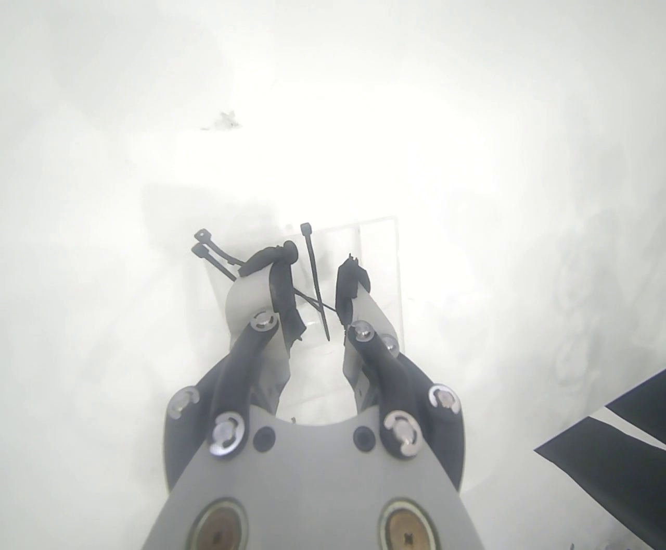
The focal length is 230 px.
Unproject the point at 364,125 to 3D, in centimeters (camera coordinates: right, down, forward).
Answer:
(2.7, -9.1, 14.4)

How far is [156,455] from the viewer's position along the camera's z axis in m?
0.162

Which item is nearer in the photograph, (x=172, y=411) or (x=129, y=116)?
(x=172, y=411)

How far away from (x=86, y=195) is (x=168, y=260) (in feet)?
0.158

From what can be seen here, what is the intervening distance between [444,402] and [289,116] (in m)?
0.153

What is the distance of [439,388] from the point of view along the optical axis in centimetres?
7.2

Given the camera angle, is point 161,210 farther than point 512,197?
No

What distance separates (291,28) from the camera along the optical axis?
12.3 cm

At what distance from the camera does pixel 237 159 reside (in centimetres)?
13.1

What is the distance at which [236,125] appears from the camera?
0.128 meters

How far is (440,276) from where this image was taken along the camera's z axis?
185mm

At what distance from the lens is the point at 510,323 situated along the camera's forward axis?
217 millimetres

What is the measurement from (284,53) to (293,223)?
0.089m

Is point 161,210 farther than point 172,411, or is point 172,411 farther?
point 161,210

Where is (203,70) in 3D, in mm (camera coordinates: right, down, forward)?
(-60, -103, 118)

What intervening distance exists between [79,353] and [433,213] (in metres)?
0.243

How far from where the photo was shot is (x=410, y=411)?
2.48 inches
